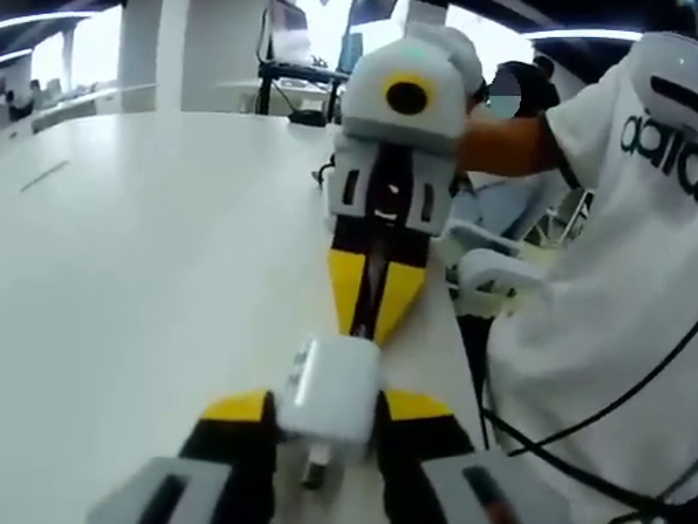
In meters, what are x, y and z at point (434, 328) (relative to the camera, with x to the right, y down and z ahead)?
(0.058, 0.045, 0.186)

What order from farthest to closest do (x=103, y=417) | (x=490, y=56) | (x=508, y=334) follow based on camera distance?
(x=490, y=56) > (x=508, y=334) > (x=103, y=417)

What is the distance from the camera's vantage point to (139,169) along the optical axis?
0.30 meters

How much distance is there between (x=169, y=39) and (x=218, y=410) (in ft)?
15.77

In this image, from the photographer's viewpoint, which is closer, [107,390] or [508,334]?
[107,390]

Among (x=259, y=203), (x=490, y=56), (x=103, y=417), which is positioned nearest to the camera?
(x=103, y=417)

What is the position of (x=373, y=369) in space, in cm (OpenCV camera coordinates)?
(1.0, 4.3, 11.0)

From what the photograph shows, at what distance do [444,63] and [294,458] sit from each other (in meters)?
0.21

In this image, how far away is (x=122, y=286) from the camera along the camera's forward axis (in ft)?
0.50

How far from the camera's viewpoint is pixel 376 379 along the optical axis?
0.349 ft

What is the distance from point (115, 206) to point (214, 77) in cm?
516.6

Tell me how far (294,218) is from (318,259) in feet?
0.21

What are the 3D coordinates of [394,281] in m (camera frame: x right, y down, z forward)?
(0.024, 0.011, 0.153)

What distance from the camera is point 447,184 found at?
0.17 m

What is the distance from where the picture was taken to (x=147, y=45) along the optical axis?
95.27 inches

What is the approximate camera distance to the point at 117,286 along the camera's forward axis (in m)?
0.15

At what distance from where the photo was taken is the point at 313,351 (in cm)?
11.3

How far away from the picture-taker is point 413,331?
181mm

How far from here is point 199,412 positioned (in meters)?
0.11

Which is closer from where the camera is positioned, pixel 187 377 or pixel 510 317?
pixel 187 377

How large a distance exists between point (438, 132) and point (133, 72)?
4.80 meters

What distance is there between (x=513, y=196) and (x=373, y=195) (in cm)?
75.7

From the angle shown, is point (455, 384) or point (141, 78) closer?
point (455, 384)
